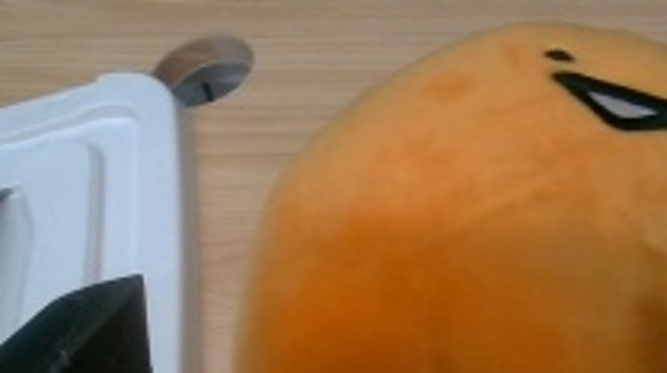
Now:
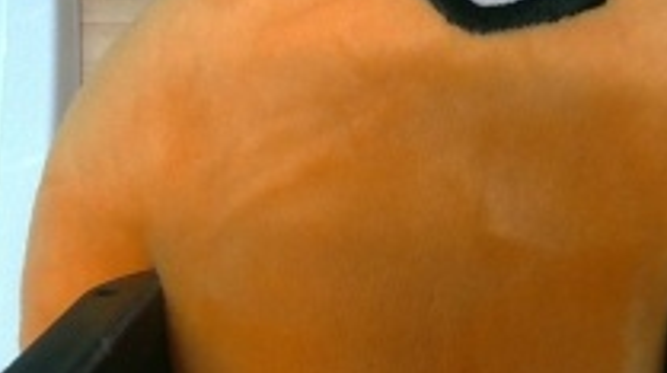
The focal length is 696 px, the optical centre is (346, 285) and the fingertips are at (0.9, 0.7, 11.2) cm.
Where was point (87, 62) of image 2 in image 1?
[200, 185]
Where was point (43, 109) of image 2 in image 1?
[171, 224]
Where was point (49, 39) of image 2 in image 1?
[173, 168]
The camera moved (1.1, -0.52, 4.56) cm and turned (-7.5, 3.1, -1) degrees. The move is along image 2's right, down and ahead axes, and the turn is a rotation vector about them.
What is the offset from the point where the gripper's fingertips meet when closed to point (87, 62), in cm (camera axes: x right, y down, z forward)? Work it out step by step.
Same point in image 1: (200, 185)
Lens distortion: small
Corrected for the turn = (200, 185) rotated by (7.5, -3.1, 1) degrees = (158, 85)
Disparity in x = 158 - 87 = 71 px
Pixels from centre = 158 - 346 = -188 px
Depth = (focal length * move right - pixels from centre * move ahead) / disparity = (696 * 1.1 - (-188) * 4.56) / 71 = (765.6 - (-857.28)) / 71 = 1622.88 / 71 = 22.9 cm
Right of the camera = (x - centre x) * depth / focal length = (87 - 346) * 22.9 / 696 = -8.5 cm
Down from the camera = (y - centre y) * depth / focal length = (62 - 285) * 22.9 / 696 = -7.3 cm
Offset = (right, down, depth) - fingertips = (-8.5, -7.3, 22.9) - (0.9, 0.7, 11.2) = (-9.4, -8.0, 11.7) cm
Would closing now pinch that exact spot? no
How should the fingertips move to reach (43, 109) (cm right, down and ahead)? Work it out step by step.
Same point in image 1: (171, 224)
Lens distortion: small
Corrected for the turn = (171, 224) rotated by (7.5, -3.1, 1) degrees = (128, 125)
Disparity in x = 128 - 43 = 85 px
Pixels from centre = 128 - 346 = -218 px
Depth = (focal length * move right - pixels from centre * move ahead) / disparity = (696 * 1.1 - (-218) * 4.56) / 85 = (765.6 - (-994.08)) / 85 = 1759.68 / 85 = 20.7 cm
Right of the camera = (x - centre x) * depth / focal length = (43 - 346) * 20.7 / 696 = -9.0 cm
Down from the camera = (y - centre y) * depth / focal length = (109 - 285) * 20.7 / 696 = -5.2 cm
Offset = (right, down, depth) - fingertips = (-9.0, -5.2, 20.7) - (0.9, 0.7, 11.2) = (-9.9, -5.9, 9.5) cm
Would closing now pinch that exact spot? no
